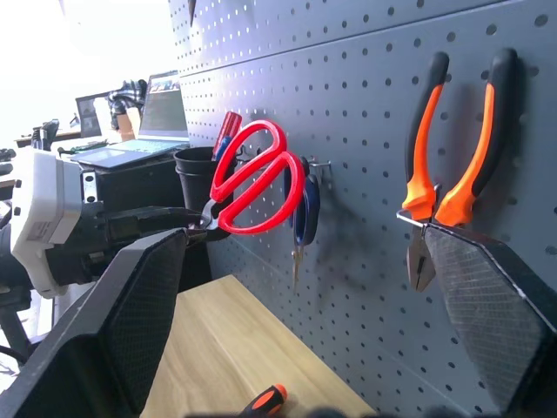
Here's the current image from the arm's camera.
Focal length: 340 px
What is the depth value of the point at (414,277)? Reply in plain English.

Along the camera's viewing axis, the point at (414,277) is 234 millimeters out.

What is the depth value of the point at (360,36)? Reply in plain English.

Along the camera's viewing axis, the point at (360,36) is 256 millimeters out.

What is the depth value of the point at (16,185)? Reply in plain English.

Along the camera's viewing axis, the point at (16,185) is 188 millimeters out.

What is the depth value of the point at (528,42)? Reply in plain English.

Along the camera's viewing axis, the point at (528,42) is 172 millimeters out.

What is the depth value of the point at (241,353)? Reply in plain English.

Along the camera's viewing axis, the point at (241,353) is 483 millimeters out.

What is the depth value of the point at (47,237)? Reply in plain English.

Along the camera's viewing axis, the point at (47,237) is 190 millimeters out.

